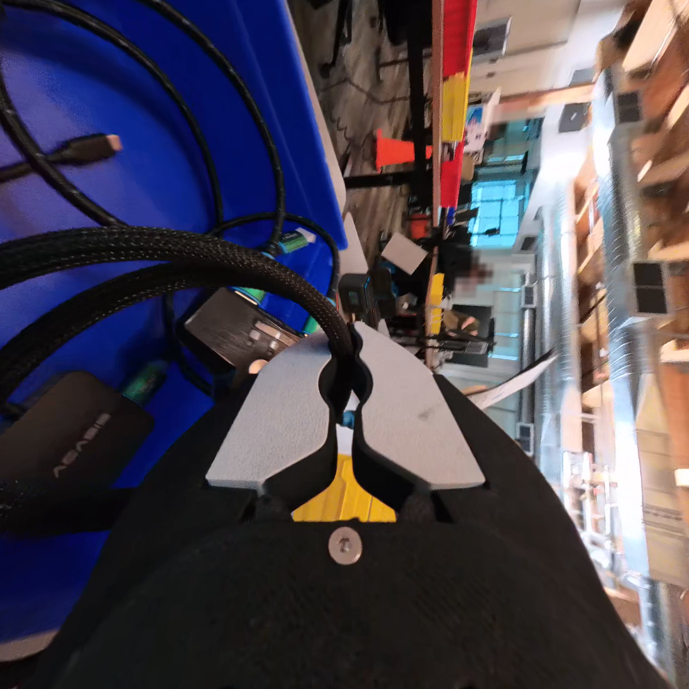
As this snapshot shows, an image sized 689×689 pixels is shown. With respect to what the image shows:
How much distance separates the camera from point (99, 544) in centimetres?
16.3

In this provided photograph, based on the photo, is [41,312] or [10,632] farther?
[41,312]

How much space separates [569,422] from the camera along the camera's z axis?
15.273 feet

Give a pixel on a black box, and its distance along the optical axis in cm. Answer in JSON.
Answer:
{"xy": [67, 429], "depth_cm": 15.1}

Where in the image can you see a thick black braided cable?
[186, 246]

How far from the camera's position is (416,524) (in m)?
0.053

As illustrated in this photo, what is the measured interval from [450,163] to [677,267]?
147.56 inches

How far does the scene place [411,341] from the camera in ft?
13.420

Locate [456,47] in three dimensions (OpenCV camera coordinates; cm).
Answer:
(45.5, -120.7, 117.4)

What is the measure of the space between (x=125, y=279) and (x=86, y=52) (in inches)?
6.74

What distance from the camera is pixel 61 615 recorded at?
0.132 metres

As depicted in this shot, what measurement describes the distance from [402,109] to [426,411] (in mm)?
5010

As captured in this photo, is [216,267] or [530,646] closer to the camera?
[530,646]

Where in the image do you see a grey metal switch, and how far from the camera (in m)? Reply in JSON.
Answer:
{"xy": [227, 332], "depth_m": 0.173}

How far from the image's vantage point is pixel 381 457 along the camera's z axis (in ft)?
0.225

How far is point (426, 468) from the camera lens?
0.218 feet

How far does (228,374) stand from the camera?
0.168m

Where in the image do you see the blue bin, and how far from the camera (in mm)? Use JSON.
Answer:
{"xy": [156, 123], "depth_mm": 194}

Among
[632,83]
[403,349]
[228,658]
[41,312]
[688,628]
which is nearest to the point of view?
[228,658]

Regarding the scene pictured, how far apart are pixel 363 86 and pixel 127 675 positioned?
131.34 inches

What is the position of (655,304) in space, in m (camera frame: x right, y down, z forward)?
(3.018, -0.384, 2.803)
